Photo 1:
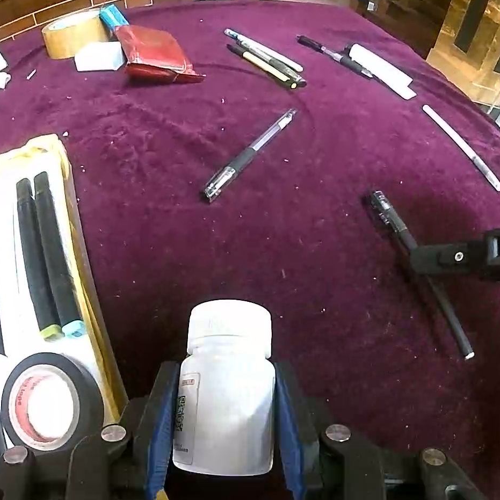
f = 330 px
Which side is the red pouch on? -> left
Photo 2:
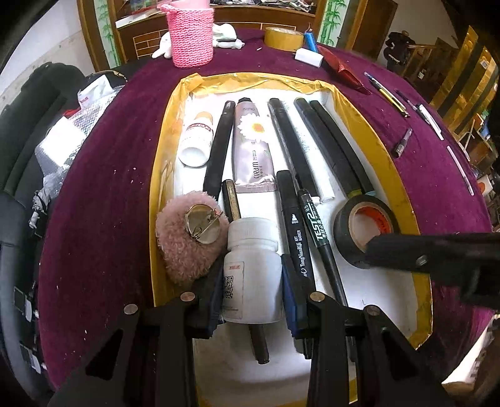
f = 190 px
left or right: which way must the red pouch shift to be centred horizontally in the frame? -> left
